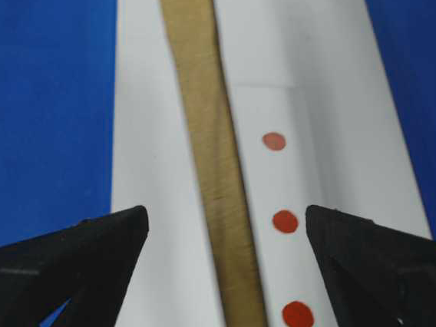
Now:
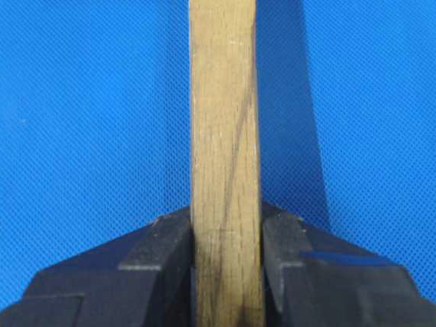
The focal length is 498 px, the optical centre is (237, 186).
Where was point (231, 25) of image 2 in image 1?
out of view
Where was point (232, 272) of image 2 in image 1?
out of view
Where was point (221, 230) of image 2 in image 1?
out of view
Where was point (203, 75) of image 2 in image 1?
out of view
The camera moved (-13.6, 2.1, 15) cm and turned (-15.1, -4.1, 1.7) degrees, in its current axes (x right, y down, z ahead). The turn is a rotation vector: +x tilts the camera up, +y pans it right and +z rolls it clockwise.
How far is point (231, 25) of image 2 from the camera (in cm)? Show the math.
Same point in image 1: out of view, so can't triangulate
Depth by eye ≈ 12.2 cm
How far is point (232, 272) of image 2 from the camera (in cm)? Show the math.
Same point in image 1: out of view, so can't triangulate
Depth by eye ≈ 11.9 cm
